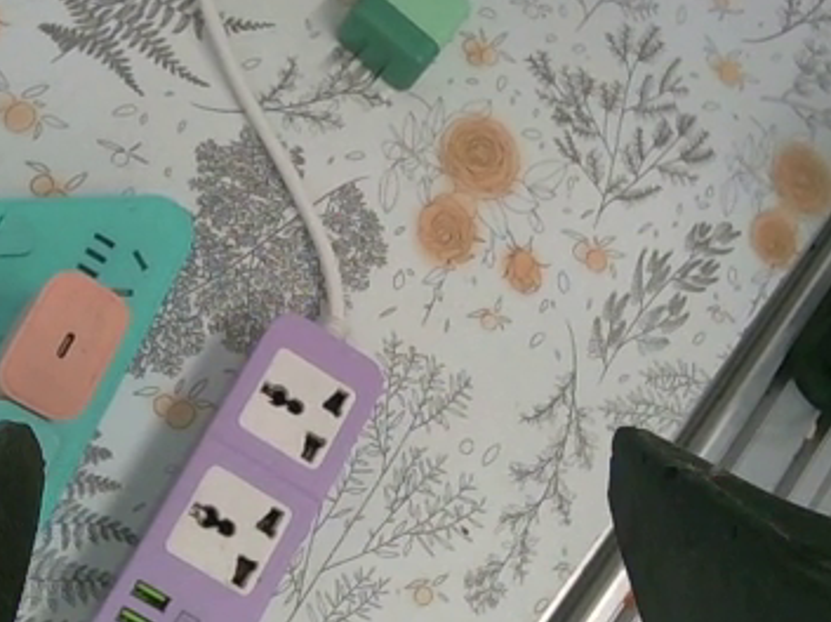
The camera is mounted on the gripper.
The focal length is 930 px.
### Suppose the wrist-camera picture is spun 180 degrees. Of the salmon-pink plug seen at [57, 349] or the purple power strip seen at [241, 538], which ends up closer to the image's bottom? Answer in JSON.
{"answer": "the salmon-pink plug"}

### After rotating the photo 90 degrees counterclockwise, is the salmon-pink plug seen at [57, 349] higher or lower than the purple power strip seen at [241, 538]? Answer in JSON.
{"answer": "lower"}

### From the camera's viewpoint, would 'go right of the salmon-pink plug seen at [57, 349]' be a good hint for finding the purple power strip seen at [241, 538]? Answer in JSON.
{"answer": "yes"}

